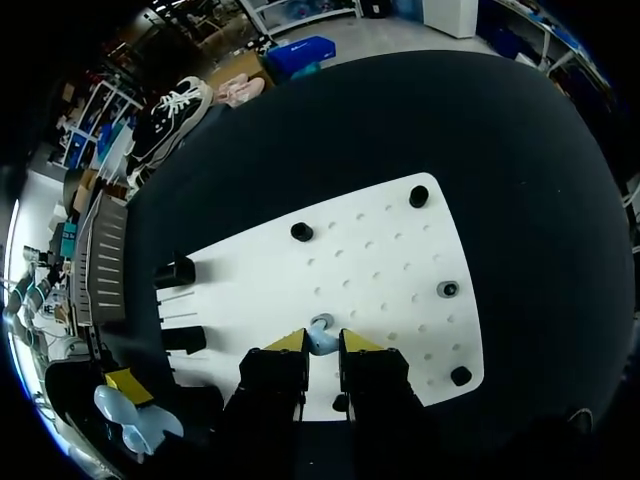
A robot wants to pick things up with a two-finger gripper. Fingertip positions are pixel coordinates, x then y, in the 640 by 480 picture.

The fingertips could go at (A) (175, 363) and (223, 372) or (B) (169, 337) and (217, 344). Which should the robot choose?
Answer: B

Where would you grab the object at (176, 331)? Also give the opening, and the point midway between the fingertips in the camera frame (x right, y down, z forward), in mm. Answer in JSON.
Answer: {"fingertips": [[186, 314], [194, 359]], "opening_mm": 44, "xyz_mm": [-126, 81, 157]}

